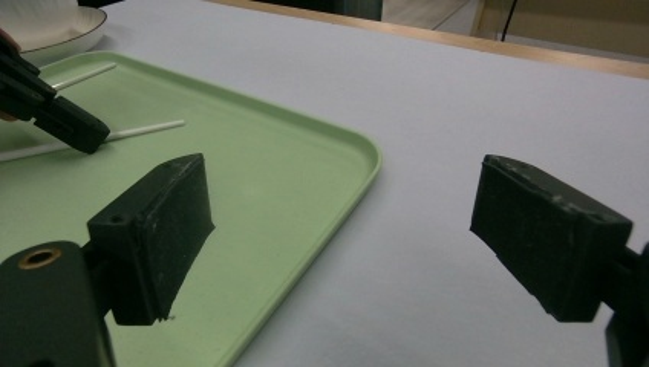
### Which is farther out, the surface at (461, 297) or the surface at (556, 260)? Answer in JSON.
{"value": "surface at (461, 297)"}

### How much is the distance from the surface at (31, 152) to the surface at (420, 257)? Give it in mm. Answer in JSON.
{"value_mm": 300}

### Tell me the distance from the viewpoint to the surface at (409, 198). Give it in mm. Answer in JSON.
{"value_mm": 216}

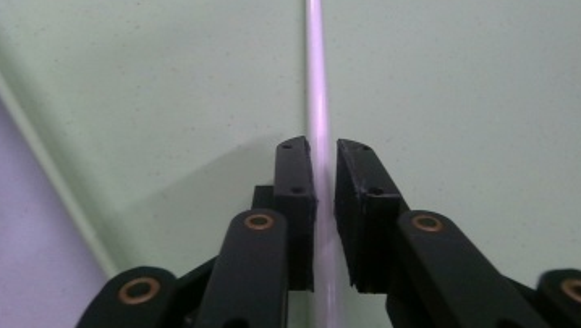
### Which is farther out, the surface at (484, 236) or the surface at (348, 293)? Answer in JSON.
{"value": "surface at (484, 236)"}

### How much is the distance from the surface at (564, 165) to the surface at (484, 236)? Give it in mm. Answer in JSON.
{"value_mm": 55}

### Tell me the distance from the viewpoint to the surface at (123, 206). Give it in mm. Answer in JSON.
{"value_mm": 99}

